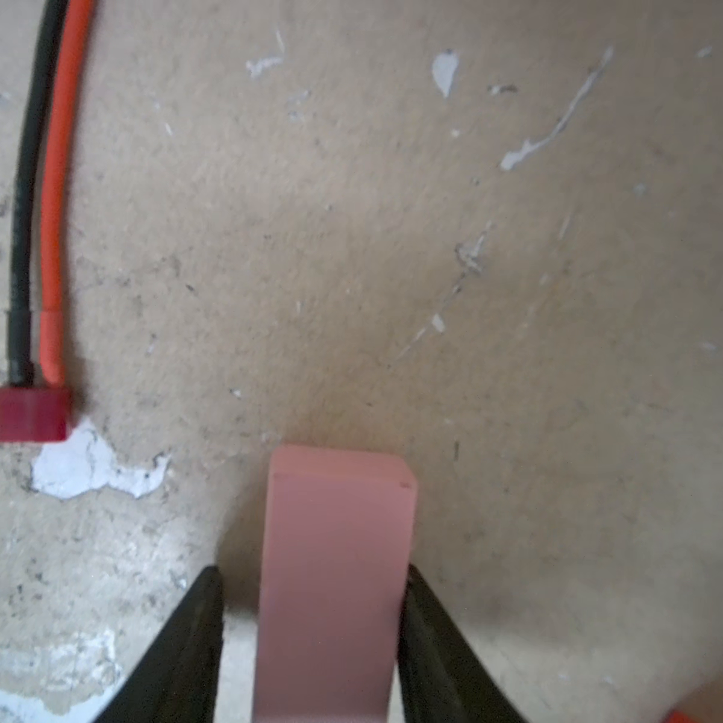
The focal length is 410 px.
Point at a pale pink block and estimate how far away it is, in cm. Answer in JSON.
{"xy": [341, 498], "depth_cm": 7.9}
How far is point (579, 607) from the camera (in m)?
0.100
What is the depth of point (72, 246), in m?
0.087
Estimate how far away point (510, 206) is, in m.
0.087
